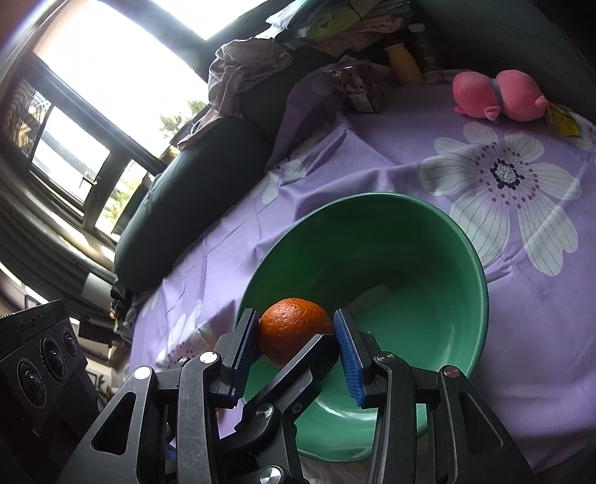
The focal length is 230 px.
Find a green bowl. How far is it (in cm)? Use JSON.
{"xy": [387, 257], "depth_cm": 21.0}
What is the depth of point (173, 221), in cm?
60.4
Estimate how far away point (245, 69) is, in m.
0.402
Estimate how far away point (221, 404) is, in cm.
6.3
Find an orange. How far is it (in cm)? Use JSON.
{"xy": [290, 321], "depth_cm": 10.7}
